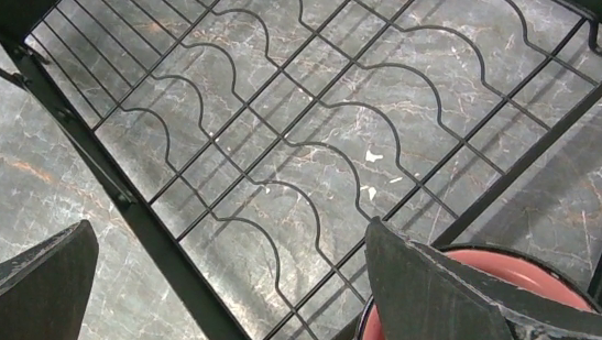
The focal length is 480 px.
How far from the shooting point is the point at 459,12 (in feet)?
1.118

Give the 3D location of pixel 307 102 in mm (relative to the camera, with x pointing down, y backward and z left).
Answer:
(-49, -350, -3)

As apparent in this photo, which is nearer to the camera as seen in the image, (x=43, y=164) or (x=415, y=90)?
(x=415, y=90)

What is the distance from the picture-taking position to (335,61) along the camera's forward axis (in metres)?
0.349

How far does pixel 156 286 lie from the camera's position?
0.339m

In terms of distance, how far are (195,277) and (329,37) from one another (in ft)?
0.631

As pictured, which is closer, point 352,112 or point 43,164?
point 352,112

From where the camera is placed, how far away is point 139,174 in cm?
37.2

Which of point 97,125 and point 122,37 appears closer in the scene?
point 97,125

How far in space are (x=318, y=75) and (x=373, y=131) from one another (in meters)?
0.058

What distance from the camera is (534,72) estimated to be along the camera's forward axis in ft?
0.997

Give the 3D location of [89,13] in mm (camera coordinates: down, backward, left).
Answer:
(-146, -421, 197)

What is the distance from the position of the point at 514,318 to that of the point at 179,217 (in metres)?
0.301

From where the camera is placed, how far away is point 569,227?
0.289 meters

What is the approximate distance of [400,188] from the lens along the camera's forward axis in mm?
318

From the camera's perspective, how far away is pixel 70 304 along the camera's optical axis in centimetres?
11.7

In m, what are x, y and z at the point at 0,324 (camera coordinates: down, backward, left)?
(0.029, -0.081, 0.056)

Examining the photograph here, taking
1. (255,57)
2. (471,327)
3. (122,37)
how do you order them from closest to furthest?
(471,327)
(255,57)
(122,37)

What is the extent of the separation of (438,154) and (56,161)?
12.43 inches

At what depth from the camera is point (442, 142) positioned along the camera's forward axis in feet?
1.051

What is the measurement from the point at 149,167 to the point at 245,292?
12.9 cm

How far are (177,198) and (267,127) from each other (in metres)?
0.088

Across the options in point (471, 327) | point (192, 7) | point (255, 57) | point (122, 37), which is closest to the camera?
point (471, 327)
